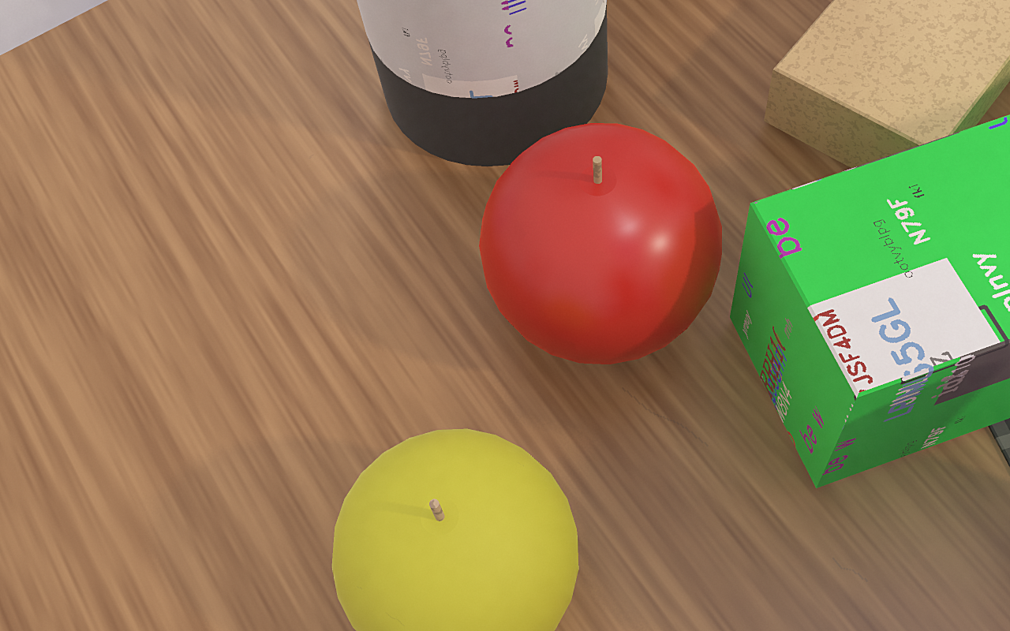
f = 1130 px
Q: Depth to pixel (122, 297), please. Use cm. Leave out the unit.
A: 40.8
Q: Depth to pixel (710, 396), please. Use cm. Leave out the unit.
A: 36.9
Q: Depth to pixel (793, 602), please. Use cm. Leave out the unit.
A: 33.5
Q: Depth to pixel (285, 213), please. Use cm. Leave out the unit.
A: 41.9
